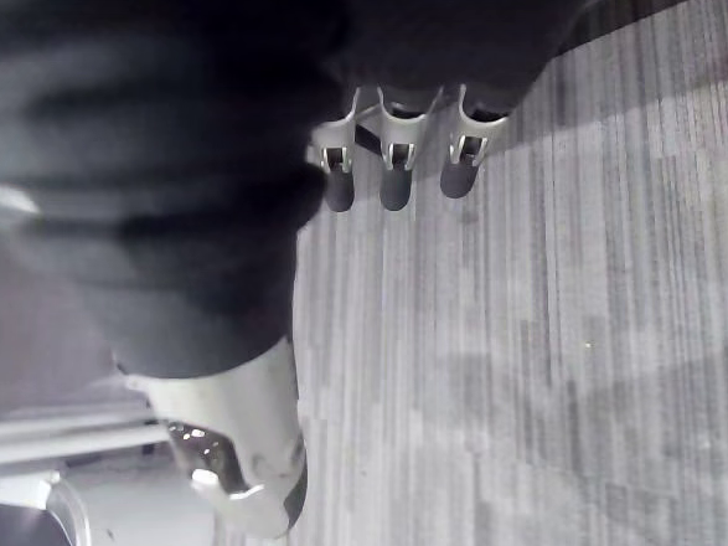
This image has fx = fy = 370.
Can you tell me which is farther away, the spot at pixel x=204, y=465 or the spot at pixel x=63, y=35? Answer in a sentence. The spot at pixel x=204, y=465 sits farther back.
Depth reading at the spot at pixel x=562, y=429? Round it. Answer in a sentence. The depth is 22 in.
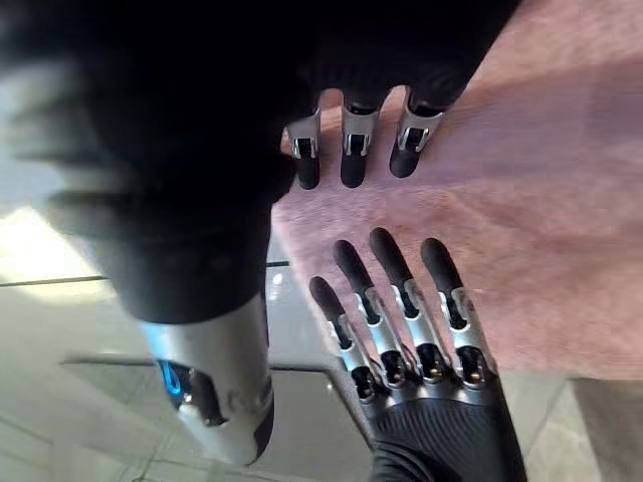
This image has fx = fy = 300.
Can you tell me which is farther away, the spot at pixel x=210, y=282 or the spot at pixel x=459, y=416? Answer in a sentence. The spot at pixel x=459, y=416 sits farther back.
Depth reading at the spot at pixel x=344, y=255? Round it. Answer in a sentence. The depth is 7 in.
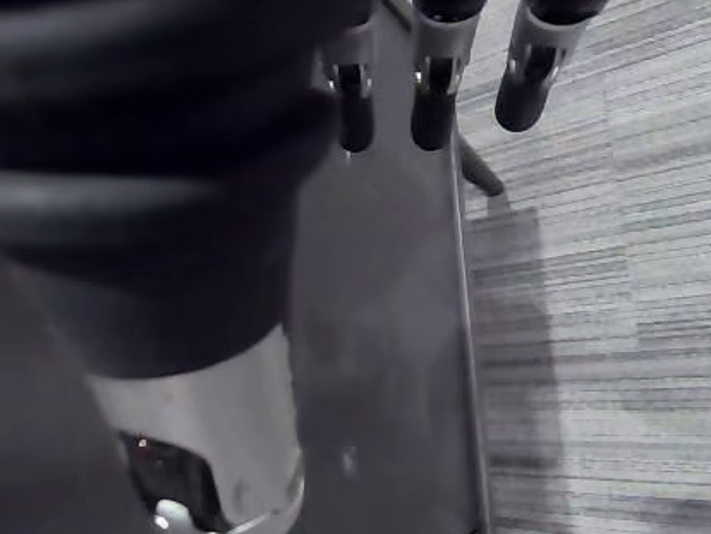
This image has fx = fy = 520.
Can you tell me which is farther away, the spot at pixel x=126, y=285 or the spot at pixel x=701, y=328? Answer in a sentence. The spot at pixel x=701, y=328 sits farther back.
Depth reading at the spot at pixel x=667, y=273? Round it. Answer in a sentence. The depth is 22 in.
